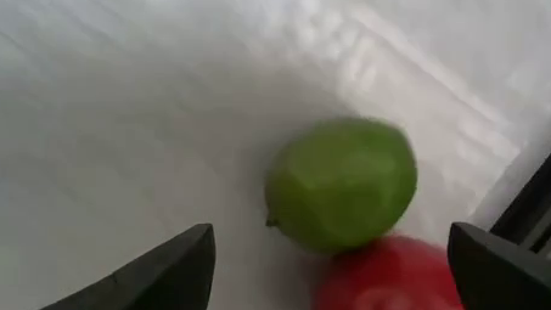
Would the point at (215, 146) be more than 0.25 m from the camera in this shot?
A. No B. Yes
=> A
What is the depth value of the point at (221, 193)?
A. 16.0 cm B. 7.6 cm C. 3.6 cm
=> A
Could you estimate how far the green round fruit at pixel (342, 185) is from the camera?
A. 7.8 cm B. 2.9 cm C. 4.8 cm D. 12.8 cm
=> D
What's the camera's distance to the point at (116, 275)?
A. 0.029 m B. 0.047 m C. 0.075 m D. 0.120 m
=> C
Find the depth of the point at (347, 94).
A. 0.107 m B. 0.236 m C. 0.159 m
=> C
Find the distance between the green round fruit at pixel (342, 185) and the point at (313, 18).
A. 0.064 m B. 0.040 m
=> A
